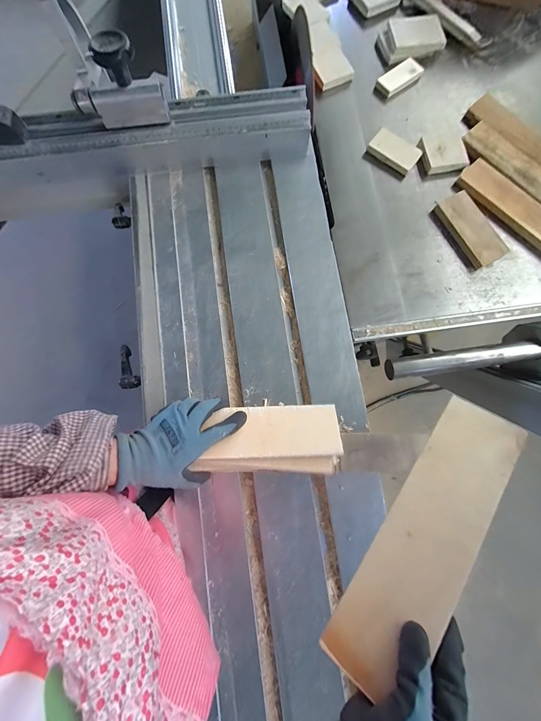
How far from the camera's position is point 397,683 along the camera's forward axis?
234 mm

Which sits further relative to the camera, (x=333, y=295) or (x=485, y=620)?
(x=485, y=620)

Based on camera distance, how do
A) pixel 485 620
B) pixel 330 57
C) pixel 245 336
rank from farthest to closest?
1. pixel 485 620
2. pixel 330 57
3. pixel 245 336

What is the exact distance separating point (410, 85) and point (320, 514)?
0.84 meters

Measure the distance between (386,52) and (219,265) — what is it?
22.22 inches

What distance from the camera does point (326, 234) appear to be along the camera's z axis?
51.0 cm

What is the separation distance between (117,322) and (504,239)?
142.6 cm

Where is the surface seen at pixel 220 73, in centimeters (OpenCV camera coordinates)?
(-13.1, -75.5, 74.0)

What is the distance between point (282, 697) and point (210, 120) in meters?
0.89

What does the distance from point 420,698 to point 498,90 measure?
931 millimetres

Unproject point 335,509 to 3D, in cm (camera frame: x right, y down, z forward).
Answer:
(10.0, 23.0, 43.3)

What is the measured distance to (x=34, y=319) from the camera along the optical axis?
4.250ft

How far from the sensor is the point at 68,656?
0.15m

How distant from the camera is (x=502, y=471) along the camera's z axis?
30.5 centimetres

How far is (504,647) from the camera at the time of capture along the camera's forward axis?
43.17 inches

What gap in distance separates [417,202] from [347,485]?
522mm

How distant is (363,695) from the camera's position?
0.25 meters

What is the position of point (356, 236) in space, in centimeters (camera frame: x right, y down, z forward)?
(15.6, -22.4, 51.0)

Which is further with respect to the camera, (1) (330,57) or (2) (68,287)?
(2) (68,287)

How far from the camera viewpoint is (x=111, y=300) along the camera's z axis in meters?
1.34

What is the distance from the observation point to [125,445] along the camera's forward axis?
0.34 meters

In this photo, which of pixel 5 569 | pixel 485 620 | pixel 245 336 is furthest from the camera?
pixel 485 620

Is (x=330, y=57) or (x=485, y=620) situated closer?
(x=330, y=57)
